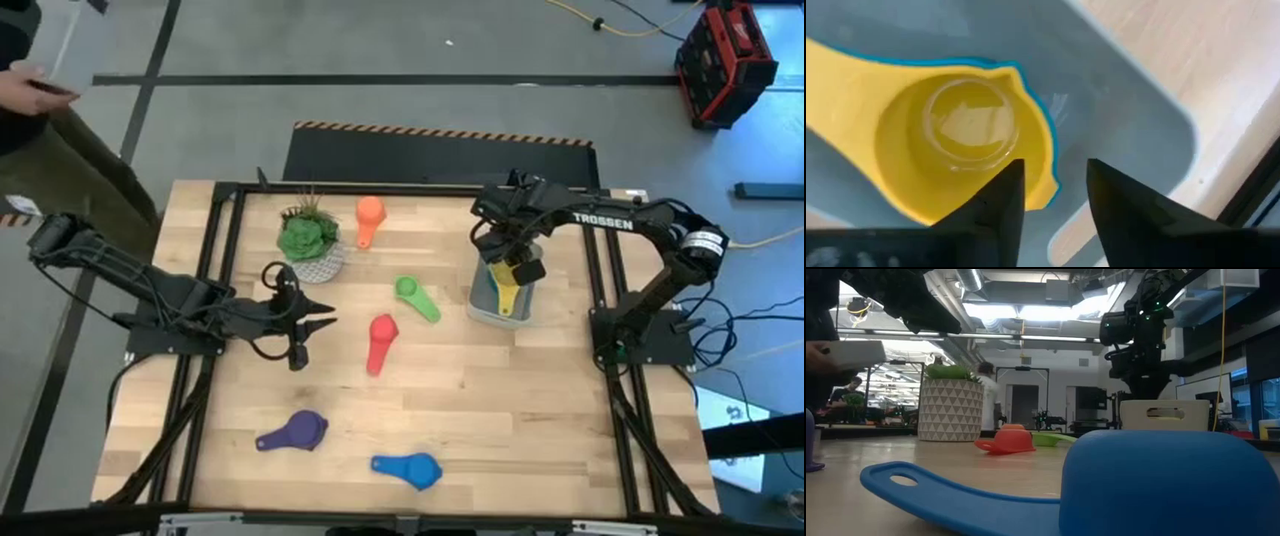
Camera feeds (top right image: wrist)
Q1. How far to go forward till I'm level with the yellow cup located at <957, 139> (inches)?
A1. Approx. 2.3 in

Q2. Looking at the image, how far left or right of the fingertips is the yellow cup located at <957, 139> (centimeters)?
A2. 5.5 cm left

